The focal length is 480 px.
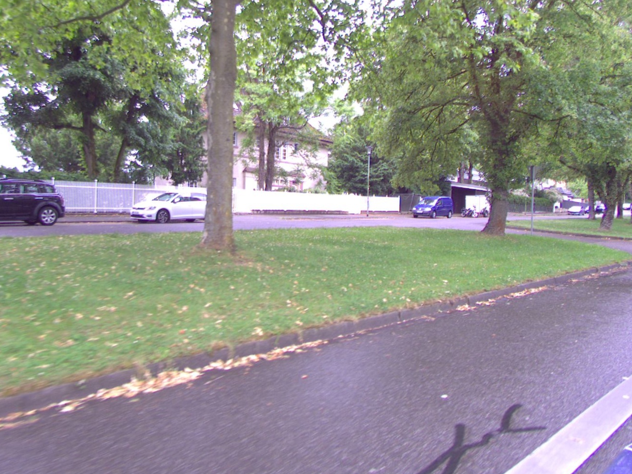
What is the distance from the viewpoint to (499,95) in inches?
700

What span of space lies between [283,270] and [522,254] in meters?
8.50

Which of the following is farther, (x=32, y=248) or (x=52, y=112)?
(x=52, y=112)

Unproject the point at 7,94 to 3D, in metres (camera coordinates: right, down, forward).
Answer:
(-15.43, -6.82, 21.99)

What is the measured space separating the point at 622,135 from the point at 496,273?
9.09 m

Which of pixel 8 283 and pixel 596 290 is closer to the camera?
pixel 8 283

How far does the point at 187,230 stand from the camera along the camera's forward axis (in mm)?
13719

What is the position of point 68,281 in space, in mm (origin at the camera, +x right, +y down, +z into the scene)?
(-3595, 629, 6625)

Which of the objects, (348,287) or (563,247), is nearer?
(348,287)

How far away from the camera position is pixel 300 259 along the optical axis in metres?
9.91

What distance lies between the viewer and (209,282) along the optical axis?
731cm

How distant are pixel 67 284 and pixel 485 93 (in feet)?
51.9

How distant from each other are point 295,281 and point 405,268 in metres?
3.12

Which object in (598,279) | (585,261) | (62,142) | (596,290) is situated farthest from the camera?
(62,142)

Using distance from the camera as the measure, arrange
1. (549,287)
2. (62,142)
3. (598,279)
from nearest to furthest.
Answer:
(549,287), (598,279), (62,142)

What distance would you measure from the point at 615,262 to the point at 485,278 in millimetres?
7057

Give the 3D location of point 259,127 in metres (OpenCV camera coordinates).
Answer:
(-4.01, -7.40, 33.32)

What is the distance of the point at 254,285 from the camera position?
748 centimetres

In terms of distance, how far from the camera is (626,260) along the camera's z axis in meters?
15.2

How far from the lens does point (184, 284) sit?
709cm

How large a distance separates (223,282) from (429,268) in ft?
15.9

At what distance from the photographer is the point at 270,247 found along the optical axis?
1095 centimetres

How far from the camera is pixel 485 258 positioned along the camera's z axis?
1287cm
